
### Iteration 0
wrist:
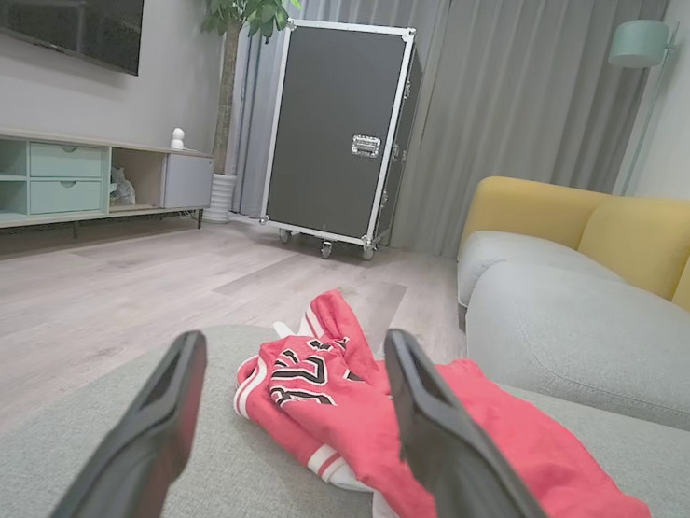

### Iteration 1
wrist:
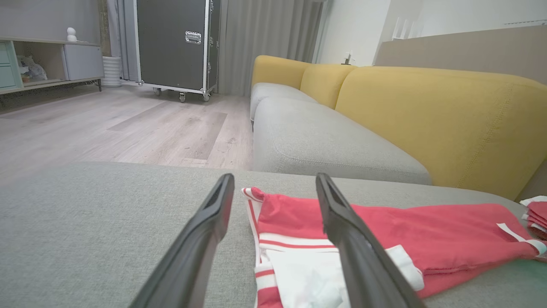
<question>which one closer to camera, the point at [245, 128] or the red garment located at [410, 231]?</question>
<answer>red garment located at [410, 231]</answer>
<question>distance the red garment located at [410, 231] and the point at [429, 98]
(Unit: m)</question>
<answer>0.76</answer>
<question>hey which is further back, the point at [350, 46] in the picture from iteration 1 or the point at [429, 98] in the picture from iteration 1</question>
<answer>point at [350, 46] in the picture from iteration 1</answer>
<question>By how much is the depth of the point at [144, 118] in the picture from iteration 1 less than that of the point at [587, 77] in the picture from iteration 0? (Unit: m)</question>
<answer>1.78</answer>
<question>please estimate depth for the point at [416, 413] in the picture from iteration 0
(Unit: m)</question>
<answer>0.08</answer>
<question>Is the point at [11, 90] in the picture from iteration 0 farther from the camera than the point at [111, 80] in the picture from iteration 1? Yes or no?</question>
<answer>No.</answer>
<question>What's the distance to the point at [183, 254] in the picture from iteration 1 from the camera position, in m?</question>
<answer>0.06</answer>
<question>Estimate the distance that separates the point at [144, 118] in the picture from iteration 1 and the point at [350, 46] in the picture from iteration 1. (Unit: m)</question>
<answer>2.08</answer>
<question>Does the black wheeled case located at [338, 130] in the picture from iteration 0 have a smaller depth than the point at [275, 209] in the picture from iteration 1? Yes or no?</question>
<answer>No.</answer>
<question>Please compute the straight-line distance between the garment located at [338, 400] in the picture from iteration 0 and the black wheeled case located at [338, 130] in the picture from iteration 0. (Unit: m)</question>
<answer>2.55</answer>
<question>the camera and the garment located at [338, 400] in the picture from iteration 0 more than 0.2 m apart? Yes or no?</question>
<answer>Yes.</answer>
